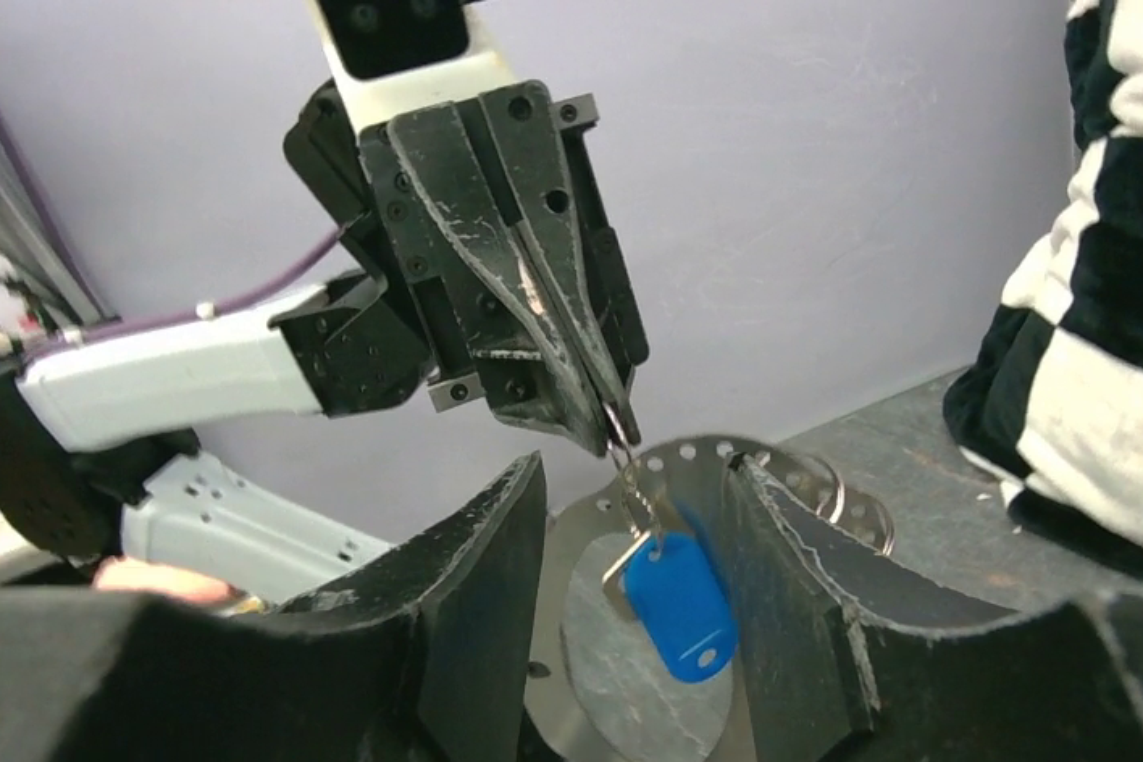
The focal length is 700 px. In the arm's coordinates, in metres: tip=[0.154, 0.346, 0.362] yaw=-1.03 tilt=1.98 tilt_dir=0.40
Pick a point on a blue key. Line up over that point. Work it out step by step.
Blue key: at (678, 599)
Going straight down, the gripper lands at: (693, 630)
Error right in the image ≈ -0.002 m
Error up in the image ≈ 0.005 m
Image right, in the arm's axes = (cos(yaw), sin(yaw)) = (cos(-1.03), sin(-1.03)) = (0.515, -0.857)
Image up, in the arm's axes = (-sin(yaw), cos(yaw)) = (0.857, 0.515)
Move = error right × image right + error up × image up = -0.002 × (0.515, -0.857) + 0.005 × (0.857, 0.515) = (0.003, 0.004) m
Goal = tip + move = (0.154, 0.346) + (0.003, 0.004) = (0.157, 0.350) m
Length of the move = √(0.003² + 0.004²) = 0.005 m
Already lined up (within 0.02 m)? 0.005 < 0.02, so yes
